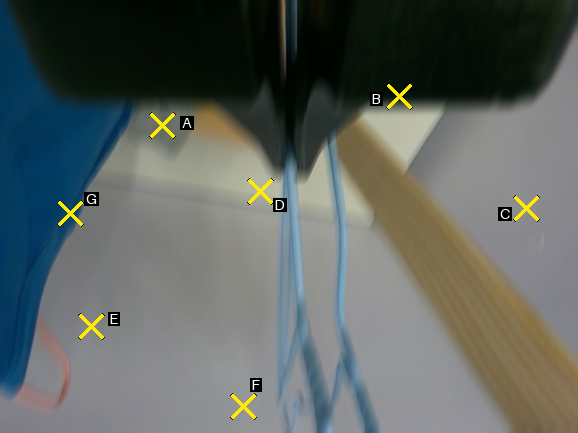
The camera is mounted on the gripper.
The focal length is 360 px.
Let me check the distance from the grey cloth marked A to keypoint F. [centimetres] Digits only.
37.7
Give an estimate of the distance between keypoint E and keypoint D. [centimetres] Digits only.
38.1
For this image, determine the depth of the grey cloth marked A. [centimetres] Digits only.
49.9
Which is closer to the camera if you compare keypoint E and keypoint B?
keypoint B
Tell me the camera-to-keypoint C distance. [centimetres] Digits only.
53.6
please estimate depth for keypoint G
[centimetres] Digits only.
29.4
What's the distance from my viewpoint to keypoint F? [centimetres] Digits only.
38.1
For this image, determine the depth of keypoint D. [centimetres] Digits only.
69.0
